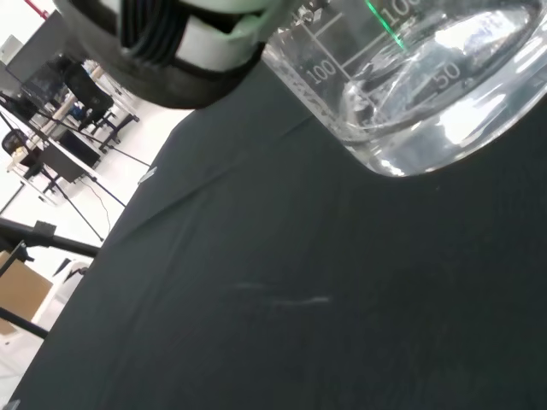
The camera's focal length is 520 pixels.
farther item, the spot at pixel (x=403, y=327) vs the spot at pixel (x=376, y=197): The spot at pixel (x=376, y=197)
depth to the spot at pixel (x=149, y=330): 48cm
the spot at pixel (x=20, y=22)/the spot at pixel (x=244, y=396) farther from lens: The spot at pixel (x=20, y=22)
the spot at pixel (x=371, y=251) depth estimate: 33cm
est. distance the spot at pixel (x=376, y=197) to the spot at pixel (x=244, y=396): 16cm
depth at the spot at pixel (x=360, y=283): 32cm
direct distance the spot at pixel (x=360, y=283)–the spot at pixel (x=20, y=22): 464cm
